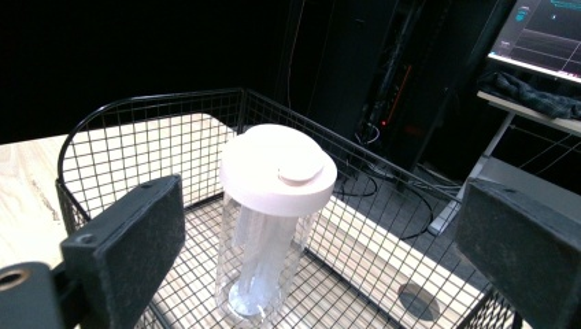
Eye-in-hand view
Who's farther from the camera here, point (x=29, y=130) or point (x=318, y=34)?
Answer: point (x=318, y=34)
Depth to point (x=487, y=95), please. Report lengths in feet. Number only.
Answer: 3.9
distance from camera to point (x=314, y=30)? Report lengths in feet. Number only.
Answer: 4.8
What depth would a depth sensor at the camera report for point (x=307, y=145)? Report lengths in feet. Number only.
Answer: 0.7
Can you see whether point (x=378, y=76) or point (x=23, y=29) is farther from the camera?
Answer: point (x=378, y=76)
